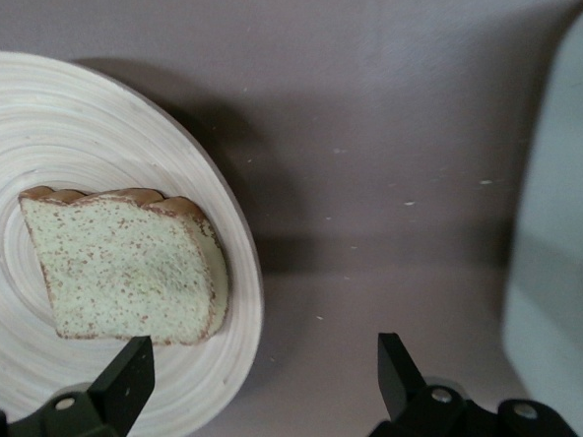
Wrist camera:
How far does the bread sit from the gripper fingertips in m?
The fingertips are 0.132 meters from the bread.
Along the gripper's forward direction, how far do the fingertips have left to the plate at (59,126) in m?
0.092 meters or so.
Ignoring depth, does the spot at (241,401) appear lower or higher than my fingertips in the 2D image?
In the 2D image, the spot at (241,401) appears lower than the fingertips.
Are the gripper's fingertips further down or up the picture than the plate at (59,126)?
In the picture, the gripper's fingertips appear further down.
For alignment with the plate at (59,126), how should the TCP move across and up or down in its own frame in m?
0.137 meters to the left and 0.099 meters up to line up with the plate at (59,126).
